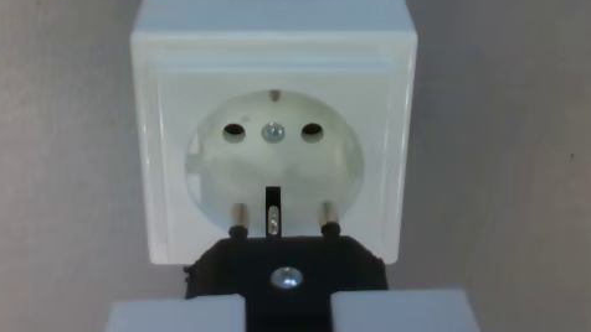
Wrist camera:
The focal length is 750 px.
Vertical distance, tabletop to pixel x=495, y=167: 0.000m
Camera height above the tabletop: 0.196m
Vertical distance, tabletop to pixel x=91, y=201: 0.000m
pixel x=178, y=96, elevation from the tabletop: 0.050m
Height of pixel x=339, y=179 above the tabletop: 0.041m
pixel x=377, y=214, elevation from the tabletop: 0.050m
